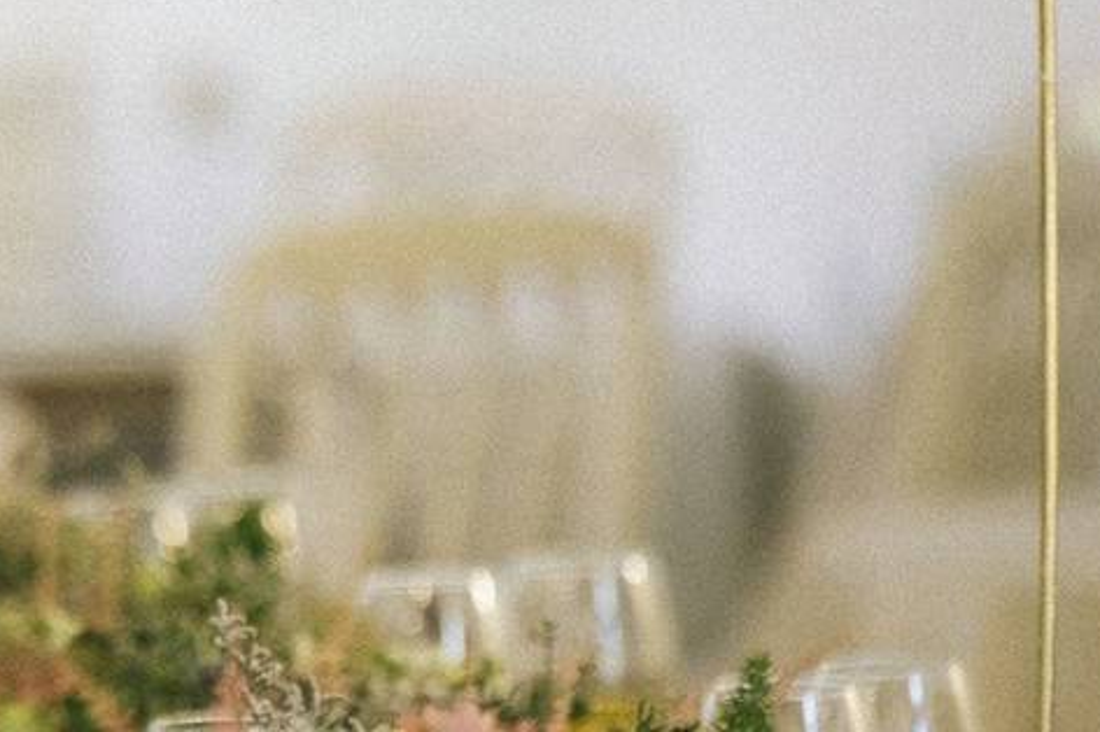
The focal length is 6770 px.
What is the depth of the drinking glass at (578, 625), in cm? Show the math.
Edges: (504, 615), (673, 615)
Real size ~ 9.1 cm
Size in the image = 673 - 504 = 169 px
Depth = focal length * real size / size in the image = 6770 * 9.1 / 169 = 364.5 cm
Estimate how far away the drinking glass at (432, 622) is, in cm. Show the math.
Edges: (363, 613), (505, 613)
Real size ~ 7.6 cm
Size in the image = 505 - 363 = 142 px
Depth = focal length * real size / size in the image = 6770 * 7.6 / 142 = 362.3 cm
